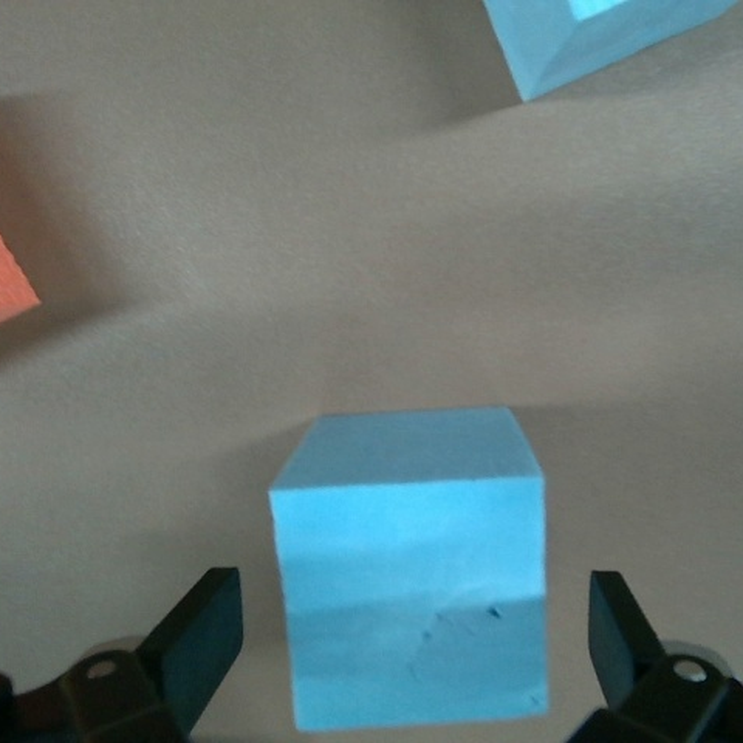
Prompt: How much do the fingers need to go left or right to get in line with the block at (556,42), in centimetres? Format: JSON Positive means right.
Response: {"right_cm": 3.2}

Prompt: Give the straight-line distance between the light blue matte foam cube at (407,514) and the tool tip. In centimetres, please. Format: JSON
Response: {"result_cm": 4.6}

